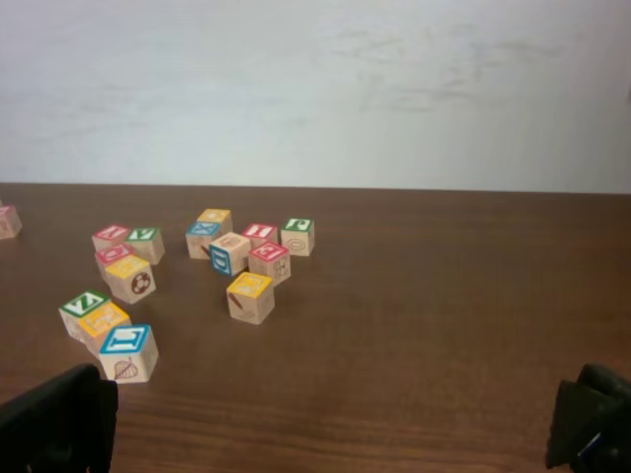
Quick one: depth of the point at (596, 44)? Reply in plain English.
Roughly 503 mm.
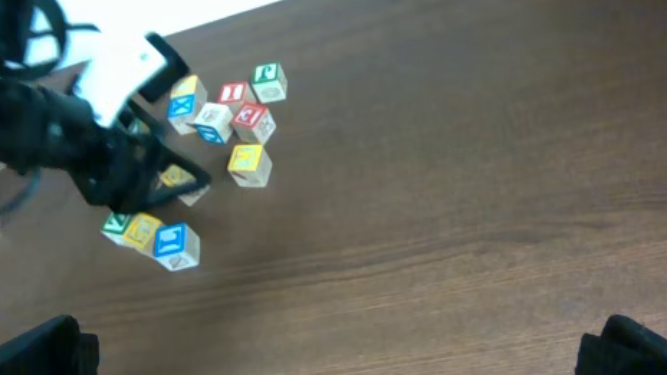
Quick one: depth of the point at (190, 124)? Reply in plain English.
Roughly 518 mm.
